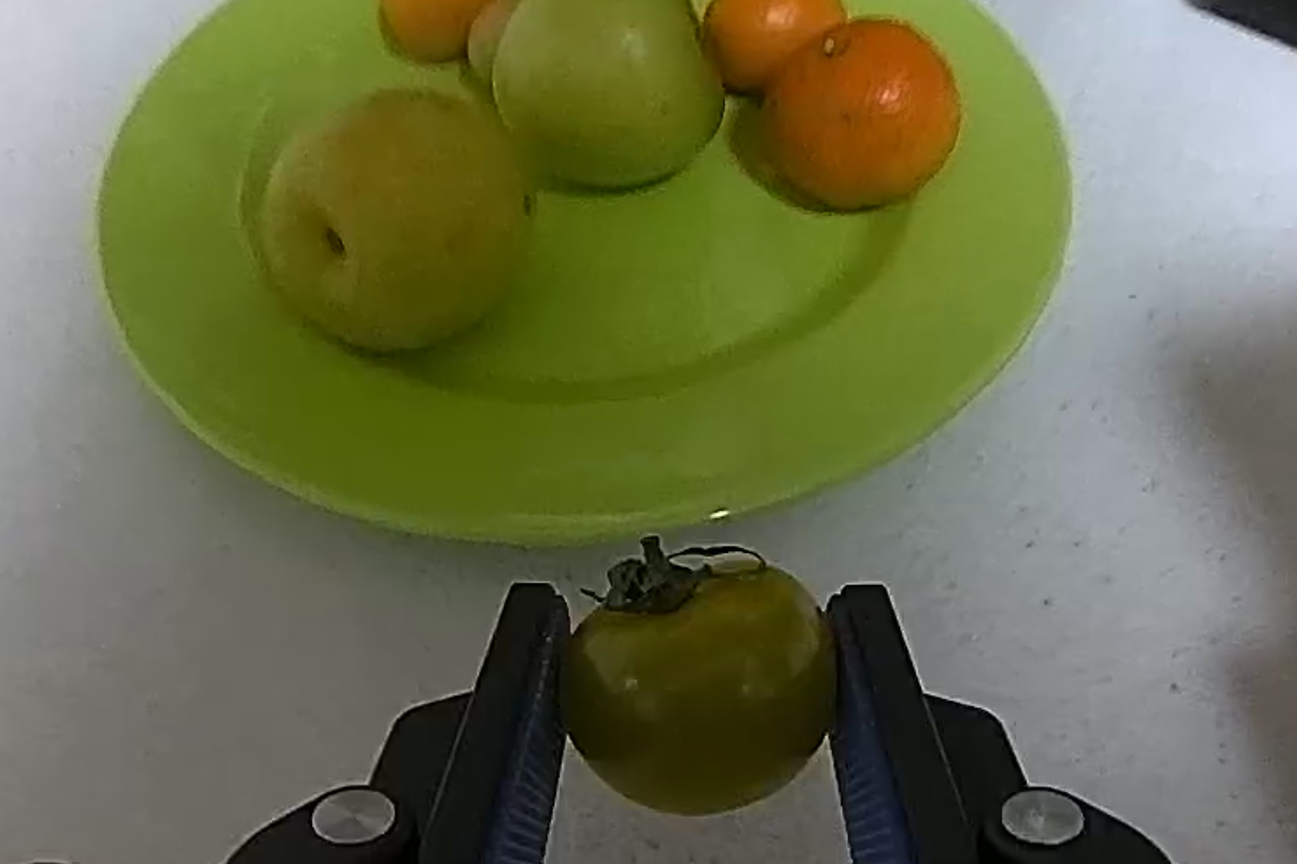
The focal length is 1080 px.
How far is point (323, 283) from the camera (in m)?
0.183
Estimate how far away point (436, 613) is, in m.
0.177
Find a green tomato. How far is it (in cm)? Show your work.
Position in the image: (702, 673)
Edge pixels: (592, 612), (811, 752)
Size in pixels = √((811 − 592)² + (752 − 612)²) = 260 px
Physical size ≈ 2.7 cm
Distance = focal length × physical size / size in pixels = 1080 × 2.7 / 260 = 11.2 cm
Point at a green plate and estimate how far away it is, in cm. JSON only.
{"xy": [692, 348], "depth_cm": 20.9}
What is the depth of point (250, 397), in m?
0.183
